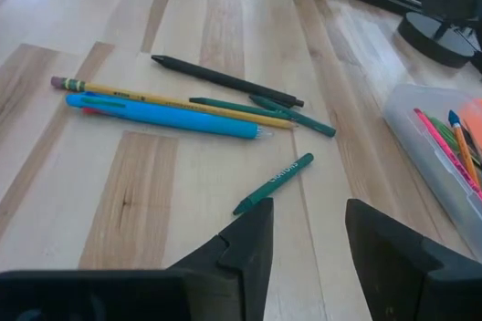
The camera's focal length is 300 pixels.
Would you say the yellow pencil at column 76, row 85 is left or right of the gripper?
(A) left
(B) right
A

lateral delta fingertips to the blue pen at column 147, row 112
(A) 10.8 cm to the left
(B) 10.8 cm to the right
A

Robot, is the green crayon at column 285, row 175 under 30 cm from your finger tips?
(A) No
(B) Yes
B

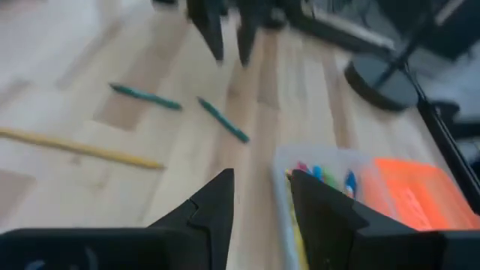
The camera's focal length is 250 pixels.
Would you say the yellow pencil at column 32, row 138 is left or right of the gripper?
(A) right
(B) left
B

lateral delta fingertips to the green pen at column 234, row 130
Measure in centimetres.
1.9 cm to the left

